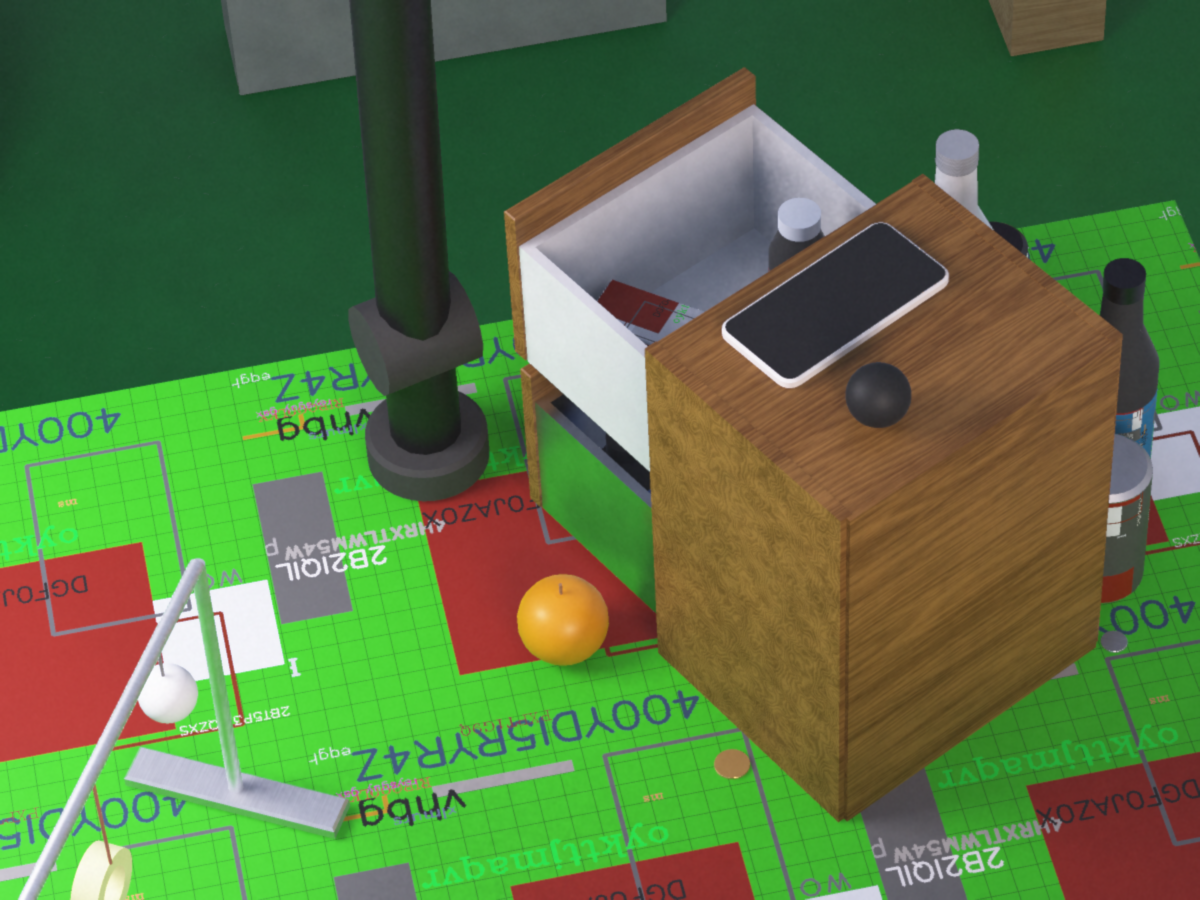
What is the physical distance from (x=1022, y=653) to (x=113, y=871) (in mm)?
663

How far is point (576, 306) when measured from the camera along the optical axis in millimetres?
2925

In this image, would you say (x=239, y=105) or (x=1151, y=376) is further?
(x=239, y=105)

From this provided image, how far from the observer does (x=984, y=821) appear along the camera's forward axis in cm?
296.8

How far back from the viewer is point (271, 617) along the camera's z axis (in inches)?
122.57

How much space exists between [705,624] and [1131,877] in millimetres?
345

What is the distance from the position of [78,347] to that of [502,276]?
447mm

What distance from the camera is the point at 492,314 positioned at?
172.96 inches

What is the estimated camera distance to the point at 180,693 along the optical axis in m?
2.79

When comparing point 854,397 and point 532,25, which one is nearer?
point 854,397

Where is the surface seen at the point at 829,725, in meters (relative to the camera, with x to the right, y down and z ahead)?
(0.157, 0.189, 2.900)

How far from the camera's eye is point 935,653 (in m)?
2.91

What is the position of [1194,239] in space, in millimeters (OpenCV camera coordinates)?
(621, -220, 4425)

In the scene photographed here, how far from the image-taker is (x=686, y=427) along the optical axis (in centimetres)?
283.9

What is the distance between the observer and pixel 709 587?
2944 mm

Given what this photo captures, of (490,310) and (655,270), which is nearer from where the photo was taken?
(655,270)

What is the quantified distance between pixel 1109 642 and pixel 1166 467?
0.18 m
